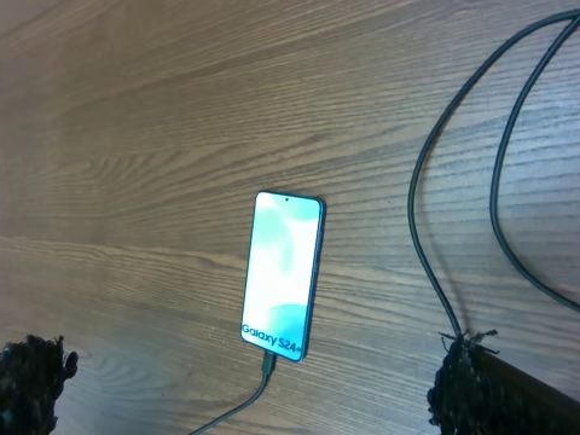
What's the depth to point (x=300, y=389)? Use centimeters. Tell me briefly. About 38.5 cm from the camera.
What's the depth to point (x=371, y=139)? Use centimeters. Tell me briefly. Point (x=371, y=139) sits about 34.6 cm away.
Quick one: depth of point (x=464, y=39)? Use centimeters. Tell me briefly. It's roughly 31.0 cm from the lens.
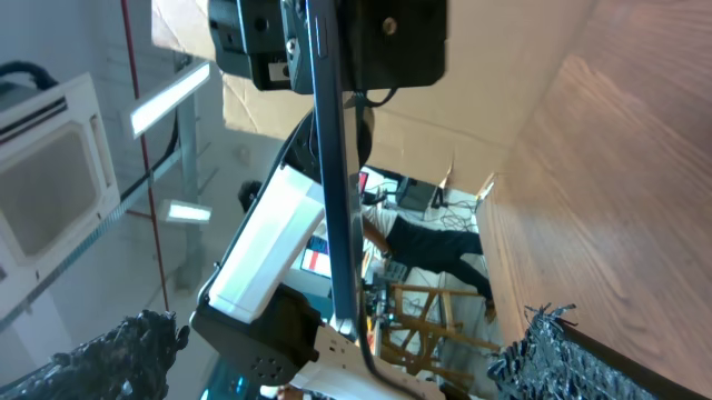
What's the depth to point (x=76, y=27)? Use centimeters. Tell me briefly. About 266.5 cm from the camera.
What's the depth to point (x=136, y=258)? Use centimeters. Tell me briefly. Point (x=136, y=258) sits about 405.5 cm away.
Quick one: depth of point (x=505, y=357)? Use centimeters. Tell me briefly. It's roughly 57.6 cm from the lens.
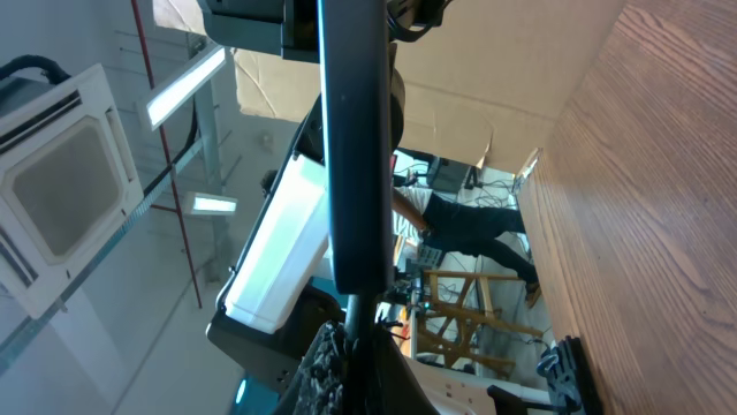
What's the depth to point (x=67, y=82)? Use centimeters. Tell me briefly. About 187.0 cm from the camera.
What's the depth to point (x=157, y=273)? Use centimeters. Tell me briefly. Point (x=157, y=273) sits about 407.4 cm away.
Quick one: depth of point (x=633, y=214)? Use centimeters. Tell me briefly. It's roughly 48.2 cm from the lens.
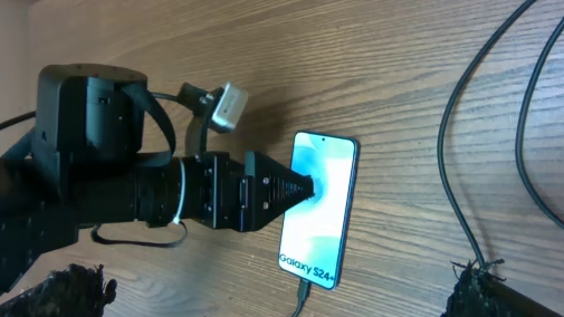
What's the depth to point (x=8, y=240)? Use centimeters. Tell me briefly. About 22.3 cm from the camera.
What's the depth to point (x=42, y=84)? Use centimeters. Tell me briefly. Point (x=42, y=84) sits about 24.1 cm away.
Quick one: depth of point (x=319, y=234)? Use centimeters. Tell me briefly. It's roughly 38.1 cm from the lens.
